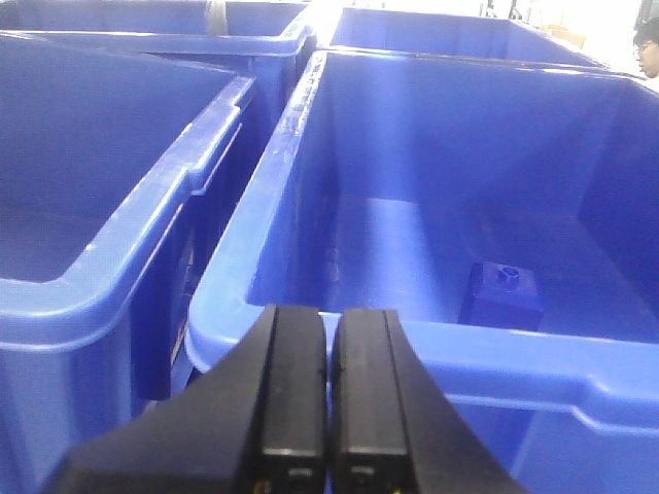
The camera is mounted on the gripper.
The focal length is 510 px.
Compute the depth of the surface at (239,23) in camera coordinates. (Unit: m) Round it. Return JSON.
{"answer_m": 0.77}
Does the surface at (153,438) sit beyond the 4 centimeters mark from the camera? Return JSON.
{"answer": true}
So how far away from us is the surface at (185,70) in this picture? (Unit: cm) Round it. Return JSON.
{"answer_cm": 45}
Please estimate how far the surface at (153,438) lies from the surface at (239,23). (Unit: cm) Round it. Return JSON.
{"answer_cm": 79}
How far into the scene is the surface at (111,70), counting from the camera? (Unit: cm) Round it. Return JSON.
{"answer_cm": 45}
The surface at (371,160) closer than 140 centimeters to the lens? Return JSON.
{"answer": true}
